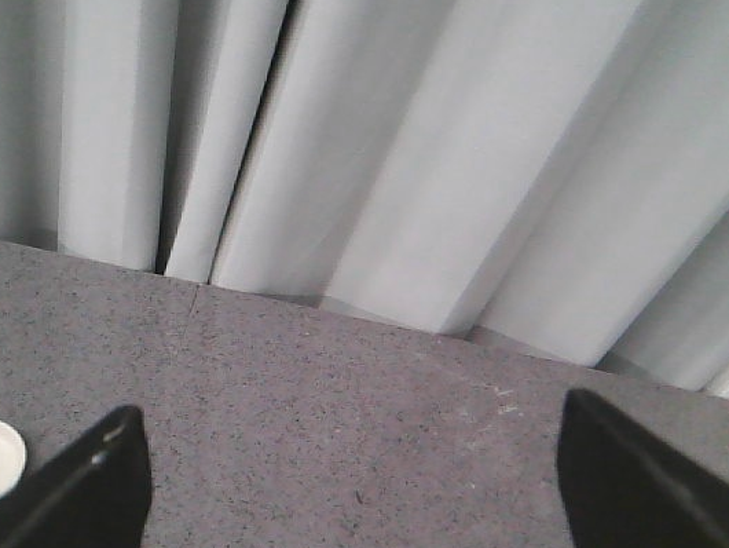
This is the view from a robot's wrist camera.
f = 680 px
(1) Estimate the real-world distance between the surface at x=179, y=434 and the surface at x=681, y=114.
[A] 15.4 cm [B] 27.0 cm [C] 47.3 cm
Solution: [C]
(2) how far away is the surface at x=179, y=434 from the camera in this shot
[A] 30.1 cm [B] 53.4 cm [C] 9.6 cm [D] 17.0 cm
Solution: [B]
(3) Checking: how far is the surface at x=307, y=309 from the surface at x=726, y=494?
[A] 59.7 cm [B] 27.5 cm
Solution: [A]
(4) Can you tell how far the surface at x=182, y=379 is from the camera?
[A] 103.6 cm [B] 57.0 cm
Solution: [B]
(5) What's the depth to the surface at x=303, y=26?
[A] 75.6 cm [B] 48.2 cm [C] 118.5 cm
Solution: [B]
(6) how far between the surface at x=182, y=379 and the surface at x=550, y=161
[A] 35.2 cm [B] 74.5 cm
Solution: [A]
